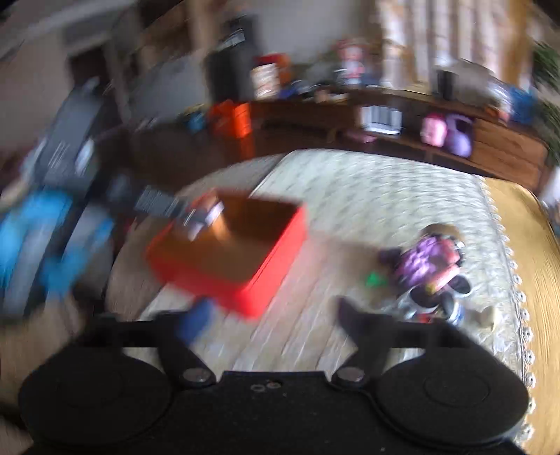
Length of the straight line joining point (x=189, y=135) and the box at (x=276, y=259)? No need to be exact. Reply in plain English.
Best guess: 9 feet.
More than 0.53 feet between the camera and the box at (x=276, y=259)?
yep
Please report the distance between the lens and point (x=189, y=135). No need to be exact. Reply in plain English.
Looks like 9 feet.
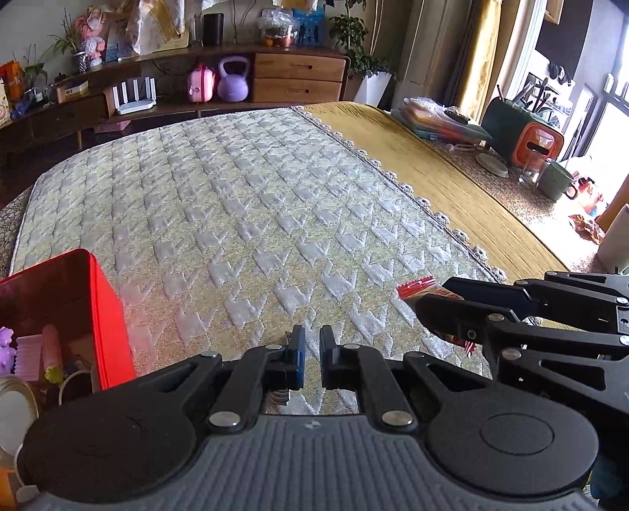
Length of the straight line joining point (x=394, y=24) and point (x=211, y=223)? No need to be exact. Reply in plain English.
Best guess: 6 feet.
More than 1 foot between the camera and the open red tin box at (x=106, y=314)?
nope
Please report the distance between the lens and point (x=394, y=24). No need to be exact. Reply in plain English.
Looks like 4 feet.
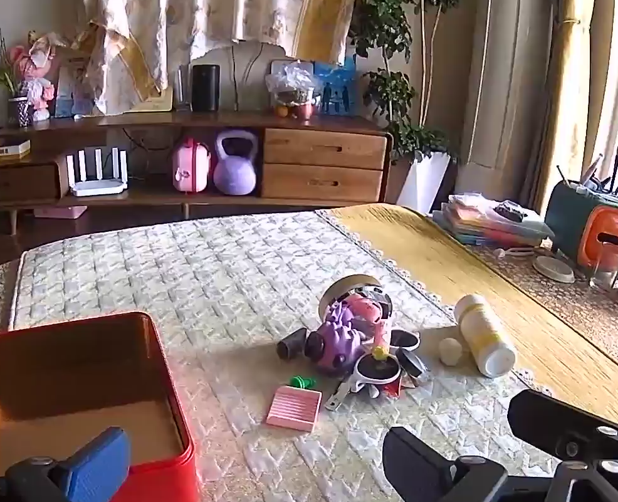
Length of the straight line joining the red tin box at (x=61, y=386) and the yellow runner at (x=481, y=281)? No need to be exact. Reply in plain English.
Best guess: 2 feet.
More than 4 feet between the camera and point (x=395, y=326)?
nope
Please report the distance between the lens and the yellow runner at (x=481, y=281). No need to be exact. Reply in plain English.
Looks like 2 feet.
